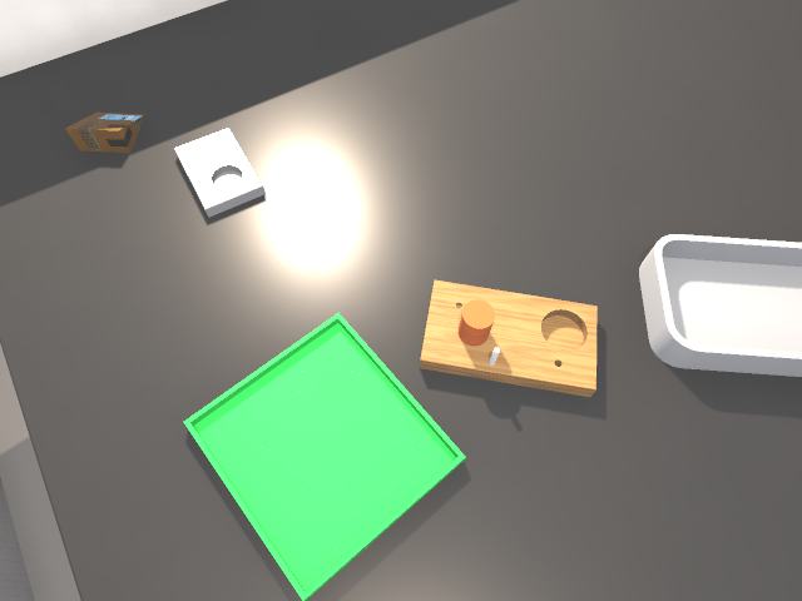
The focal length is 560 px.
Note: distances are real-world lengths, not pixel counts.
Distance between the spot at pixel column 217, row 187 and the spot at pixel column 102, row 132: 0.117 m
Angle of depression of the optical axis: 61°
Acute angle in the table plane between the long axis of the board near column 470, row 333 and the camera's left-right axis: 10°
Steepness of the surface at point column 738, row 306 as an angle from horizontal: 0°
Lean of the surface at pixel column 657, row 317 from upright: 0°
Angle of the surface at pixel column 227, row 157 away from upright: 90°
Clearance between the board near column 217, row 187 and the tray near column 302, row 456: 0.143 m
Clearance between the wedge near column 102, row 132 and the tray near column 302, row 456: 0.260 m
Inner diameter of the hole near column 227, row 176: 0.027 m
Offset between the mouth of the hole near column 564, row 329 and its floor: 0.010 m
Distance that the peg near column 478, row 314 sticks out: 0.029 m
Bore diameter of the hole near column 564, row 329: 0.035 m
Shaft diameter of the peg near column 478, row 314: 0.023 m
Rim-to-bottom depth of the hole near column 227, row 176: 0.007 m
